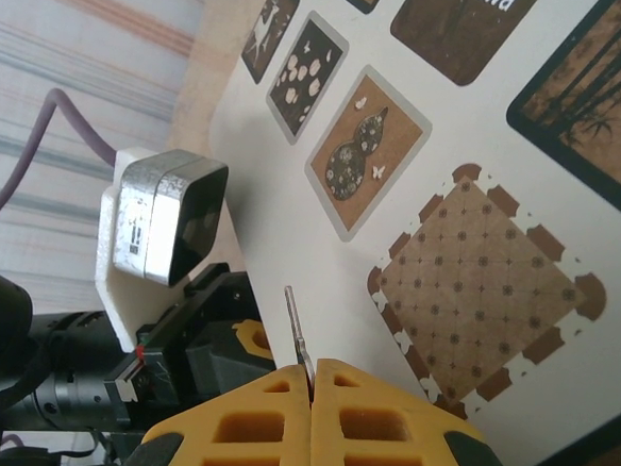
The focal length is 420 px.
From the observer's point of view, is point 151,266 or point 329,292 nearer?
point 329,292

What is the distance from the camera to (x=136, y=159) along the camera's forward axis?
0.479ft

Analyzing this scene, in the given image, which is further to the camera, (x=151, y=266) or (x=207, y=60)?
(x=207, y=60)

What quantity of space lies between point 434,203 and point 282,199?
2.62 inches

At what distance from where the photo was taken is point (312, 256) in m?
0.127

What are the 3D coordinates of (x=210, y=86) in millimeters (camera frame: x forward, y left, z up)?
(505, 121, 177)

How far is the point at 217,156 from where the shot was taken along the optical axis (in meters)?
0.206

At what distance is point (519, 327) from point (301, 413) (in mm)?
40

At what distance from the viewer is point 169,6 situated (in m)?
0.633

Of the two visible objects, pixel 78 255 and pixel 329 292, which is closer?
pixel 329 292

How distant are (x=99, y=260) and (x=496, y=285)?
0.436ft

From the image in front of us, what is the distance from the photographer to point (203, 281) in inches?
7.95

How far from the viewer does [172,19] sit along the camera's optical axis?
0.639 meters

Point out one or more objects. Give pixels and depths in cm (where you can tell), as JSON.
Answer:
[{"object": "key", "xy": [296, 323]}, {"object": "pale box", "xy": [282, 214], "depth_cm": 14.6}]

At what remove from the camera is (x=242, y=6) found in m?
0.466

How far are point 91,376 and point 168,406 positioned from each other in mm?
43

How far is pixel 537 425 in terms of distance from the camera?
0.067 m

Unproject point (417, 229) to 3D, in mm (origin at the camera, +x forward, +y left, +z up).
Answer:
(96, -24, 1)
